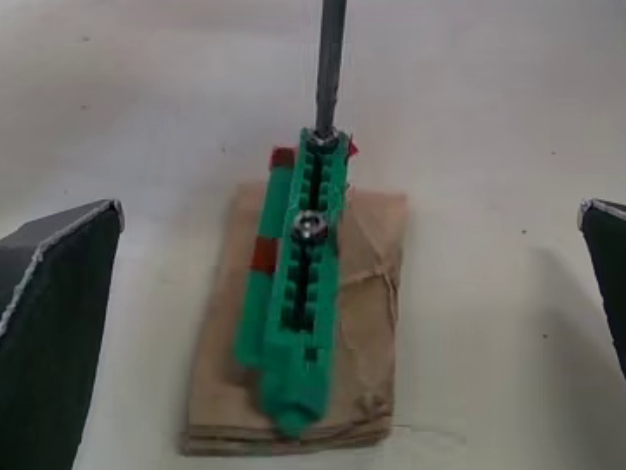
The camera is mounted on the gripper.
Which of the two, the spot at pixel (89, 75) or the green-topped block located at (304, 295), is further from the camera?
the spot at pixel (89, 75)

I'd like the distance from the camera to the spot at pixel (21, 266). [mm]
74 millimetres

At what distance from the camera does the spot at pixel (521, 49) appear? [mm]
153 millimetres

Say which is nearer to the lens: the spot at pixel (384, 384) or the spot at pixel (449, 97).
the spot at pixel (384, 384)

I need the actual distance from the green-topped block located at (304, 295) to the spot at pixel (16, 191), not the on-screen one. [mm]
61 millimetres

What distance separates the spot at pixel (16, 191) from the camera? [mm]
123 millimetres

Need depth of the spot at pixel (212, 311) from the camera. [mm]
103 millimetres

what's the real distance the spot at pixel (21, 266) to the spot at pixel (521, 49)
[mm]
121 millimetres

